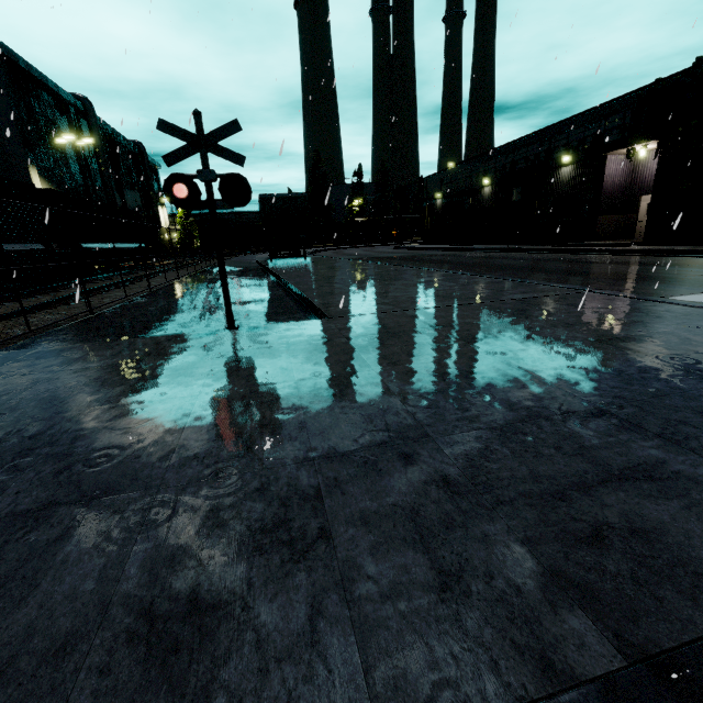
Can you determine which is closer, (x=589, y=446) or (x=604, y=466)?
(x=604, y=466)

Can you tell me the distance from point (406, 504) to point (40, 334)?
25.0 feet

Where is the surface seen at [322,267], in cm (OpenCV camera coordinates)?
(-136, -392, 1641)

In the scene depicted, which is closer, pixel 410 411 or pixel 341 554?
pixel 341 554

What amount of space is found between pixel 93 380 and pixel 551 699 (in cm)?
404

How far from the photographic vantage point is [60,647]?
112cm

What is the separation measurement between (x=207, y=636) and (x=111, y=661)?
28 centimetres

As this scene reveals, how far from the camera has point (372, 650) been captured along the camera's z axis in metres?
1.07

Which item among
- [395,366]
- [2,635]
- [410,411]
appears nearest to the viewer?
[2,635]

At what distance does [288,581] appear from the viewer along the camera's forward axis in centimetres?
130

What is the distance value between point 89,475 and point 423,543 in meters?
1.87

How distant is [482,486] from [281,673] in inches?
45.0

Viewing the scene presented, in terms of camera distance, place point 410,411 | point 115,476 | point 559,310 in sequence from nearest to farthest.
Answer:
point 115,476 < point 410,411 < point 559,310

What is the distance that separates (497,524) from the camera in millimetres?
1503

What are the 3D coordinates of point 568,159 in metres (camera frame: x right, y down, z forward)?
(14.28, -12.62, 23.14)

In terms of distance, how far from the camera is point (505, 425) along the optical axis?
89.0 inches

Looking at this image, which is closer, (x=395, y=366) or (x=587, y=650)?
(x=587, y=650)

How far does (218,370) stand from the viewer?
3.55m

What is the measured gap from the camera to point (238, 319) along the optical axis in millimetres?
7762

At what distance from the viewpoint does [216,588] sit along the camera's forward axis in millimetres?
1291

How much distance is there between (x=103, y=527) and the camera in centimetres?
160

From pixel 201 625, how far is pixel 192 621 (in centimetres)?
4

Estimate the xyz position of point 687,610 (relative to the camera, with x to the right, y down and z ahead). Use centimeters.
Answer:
(108, 83, 113)
